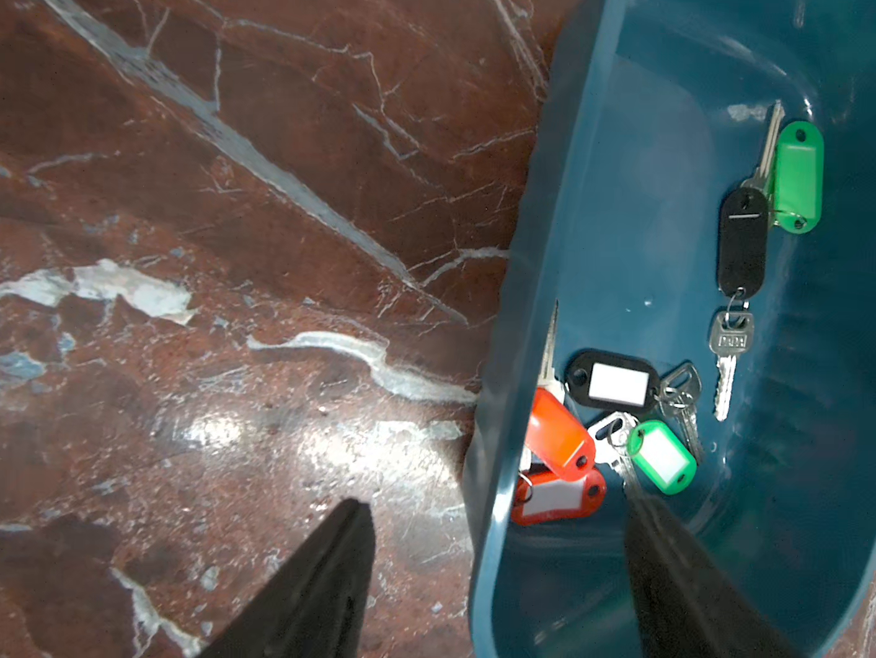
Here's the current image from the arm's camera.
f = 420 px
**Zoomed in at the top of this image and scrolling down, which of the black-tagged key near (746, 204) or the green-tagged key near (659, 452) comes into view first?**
The black-tagged key

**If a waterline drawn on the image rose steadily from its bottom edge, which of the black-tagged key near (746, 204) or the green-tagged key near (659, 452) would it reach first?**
The green-tagged key

